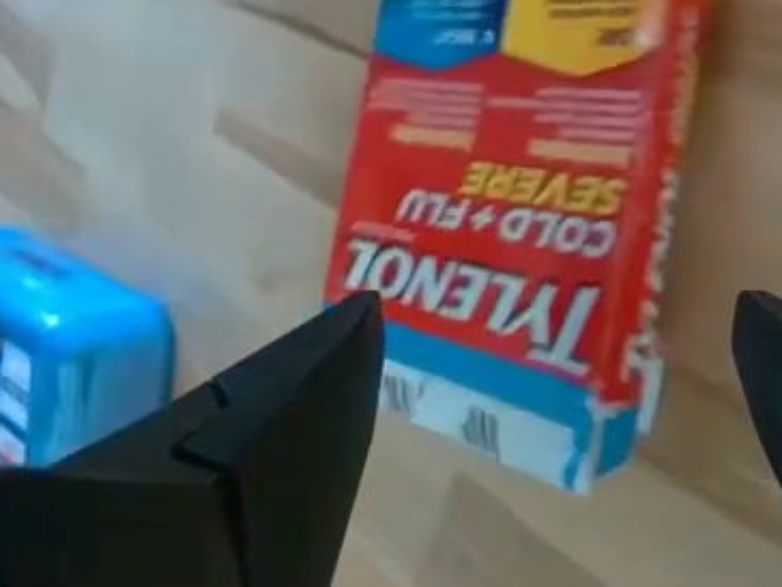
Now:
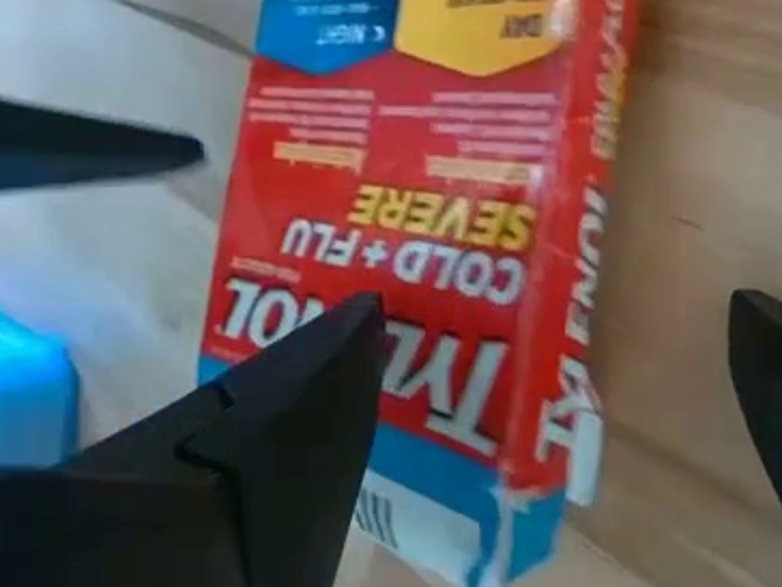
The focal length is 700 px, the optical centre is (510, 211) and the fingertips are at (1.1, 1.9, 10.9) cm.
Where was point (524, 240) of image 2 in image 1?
[615, 207]
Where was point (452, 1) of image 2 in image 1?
[553, 13]
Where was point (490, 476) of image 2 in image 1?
[584, 392]
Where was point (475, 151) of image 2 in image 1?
[573, 136]
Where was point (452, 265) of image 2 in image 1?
[551, 227]
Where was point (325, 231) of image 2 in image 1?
[438, 199]
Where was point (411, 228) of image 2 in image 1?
[516, 198]
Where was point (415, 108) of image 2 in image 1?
[520, 100]
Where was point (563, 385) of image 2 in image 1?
[642, 323]
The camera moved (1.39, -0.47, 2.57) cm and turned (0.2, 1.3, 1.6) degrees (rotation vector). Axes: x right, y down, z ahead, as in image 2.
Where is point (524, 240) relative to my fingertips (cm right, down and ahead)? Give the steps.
In image 1: (615, 207)
Lens distortion: small
With the camera's turn undone = (615, 207) rotated by (-0.2, -1.3, -1.6) degrees = (599, 207)
Disparity in x = 599 - 524 = 75 px
Pixels from centre = 599 - 510 = 89 px
Depth = (focal length * move right - pixels from centre * move ahead) / disparity = (700 * 1.39 - 89 * 2.57) / 75 = (973 - 228.73) / 75 = 744.27 / 75 = 9.9 cm
Right of the camera = (x - centre x) * depth / focal length = (524 - 510) * 9.9 / 700 = 0.2 cm
Down from the camera = (y - centre y) * depth / focal length = (240 - 211) * 9.9 / 700 = 0.4 cm
Offset = (right, down, depth) - fingertips = (0.2, 0.4, 9.9) - (1.1, 1.9, 10.9) = (-0.9, -1.5, -1.0) cm
Between the fingers? maybe
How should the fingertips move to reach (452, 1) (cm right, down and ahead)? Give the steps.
In image 1: (553, 13)
Lens distortion: small
With the camera's turn undone = (553, 13) rotated by (-0.2, -1.3, -1.6) degrees = (532, 15)
Disparity in x = 532 - 452 = 80 px
Pixels from centre = 532 - 510 = 22 px
Depth = (focal length * move right - pixels from centre * move ahead) / disparity = (700 * 1.39 - 22 * 2.57) / 80 = (973 - 56.54) / 80 = 916.46 / 80 = 11.5 cm
Right of the camera = (x - centre x) * depth / focal length = (452 - 510) * 11.5 / 700 = -1.0 cm
Down from the camera = (y - centre y) * depth / focal length = (1 - 211) * 11.5 / 700 = -3.5 cm
Offset = (right, down, depth) - fingertips = (-1.0, -3.5, 11.5) - (1.1, 1.9, 10.9) = (-2.1, -5.4, 0.6) cm
Between the fingers? no
